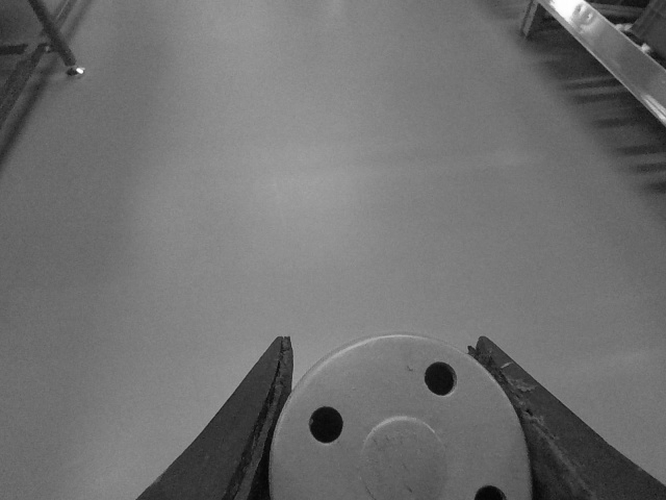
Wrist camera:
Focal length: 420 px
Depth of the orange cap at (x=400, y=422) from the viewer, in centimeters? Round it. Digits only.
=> 7
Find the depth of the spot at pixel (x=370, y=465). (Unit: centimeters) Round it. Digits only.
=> 7
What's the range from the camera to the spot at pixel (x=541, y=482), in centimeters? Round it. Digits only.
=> 7
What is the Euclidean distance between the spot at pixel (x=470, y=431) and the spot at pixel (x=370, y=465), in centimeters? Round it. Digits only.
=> 2
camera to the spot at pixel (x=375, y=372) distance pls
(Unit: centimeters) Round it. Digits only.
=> 8
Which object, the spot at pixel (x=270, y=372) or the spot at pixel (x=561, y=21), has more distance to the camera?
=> spot at pixel (x=561, y=21)
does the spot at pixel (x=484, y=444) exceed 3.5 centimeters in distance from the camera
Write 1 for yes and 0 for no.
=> 1
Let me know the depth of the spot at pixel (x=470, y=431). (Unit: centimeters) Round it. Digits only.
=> 7
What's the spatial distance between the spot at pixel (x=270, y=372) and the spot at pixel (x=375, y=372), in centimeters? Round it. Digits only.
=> 2
